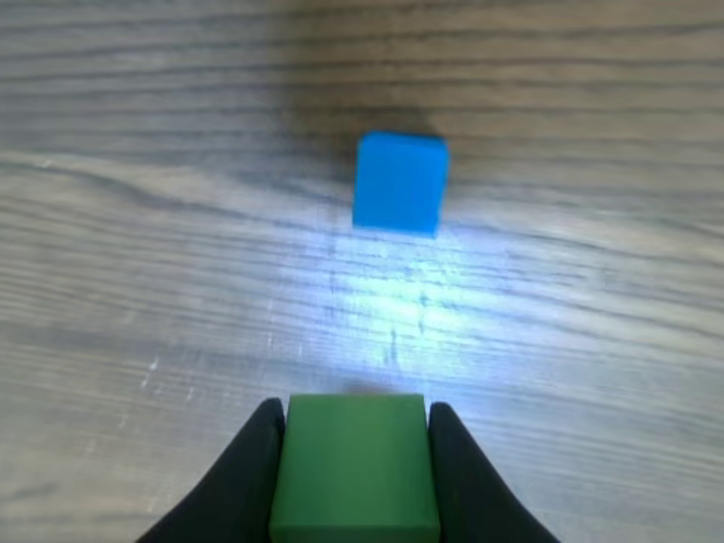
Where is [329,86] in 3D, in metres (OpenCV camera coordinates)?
(-0.011, -0.063, 0.168)

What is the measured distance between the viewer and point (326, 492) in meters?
0.077

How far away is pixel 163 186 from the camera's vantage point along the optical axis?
185 millimetres

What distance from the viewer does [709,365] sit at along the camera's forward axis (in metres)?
0.186

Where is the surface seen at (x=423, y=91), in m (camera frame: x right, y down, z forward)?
(0.021, -0.061, 0.166)

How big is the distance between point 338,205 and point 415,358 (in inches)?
2.66

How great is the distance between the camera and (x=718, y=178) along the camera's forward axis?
0.166 metres

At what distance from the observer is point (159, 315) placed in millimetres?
201

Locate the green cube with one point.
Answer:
(352,481)

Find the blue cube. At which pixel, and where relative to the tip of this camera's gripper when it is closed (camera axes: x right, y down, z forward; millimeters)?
(400,183), offset (12, -58, 51)

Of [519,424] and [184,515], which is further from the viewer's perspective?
[519,424]

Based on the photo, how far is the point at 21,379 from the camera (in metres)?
0.219

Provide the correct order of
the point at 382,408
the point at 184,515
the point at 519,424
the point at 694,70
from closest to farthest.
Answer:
the point at 184,515 → the point at 382,408 → the point at 694,70 → the point at 519,424

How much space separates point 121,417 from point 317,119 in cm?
15.8

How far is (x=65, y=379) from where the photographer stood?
8.53 inches

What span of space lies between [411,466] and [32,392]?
0.698 ft

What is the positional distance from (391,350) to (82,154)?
0.458ft

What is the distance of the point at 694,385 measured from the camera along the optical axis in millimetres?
189
